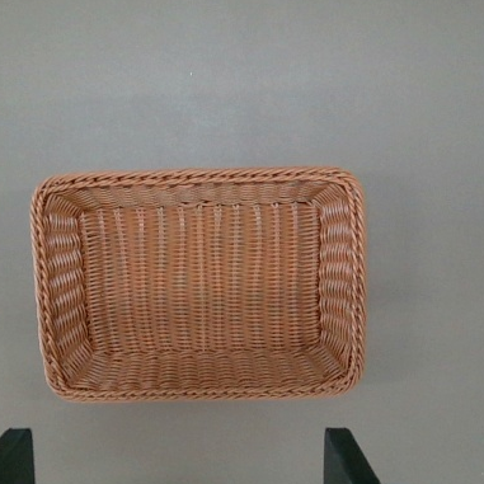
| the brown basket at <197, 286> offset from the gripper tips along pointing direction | 16.1 inches |
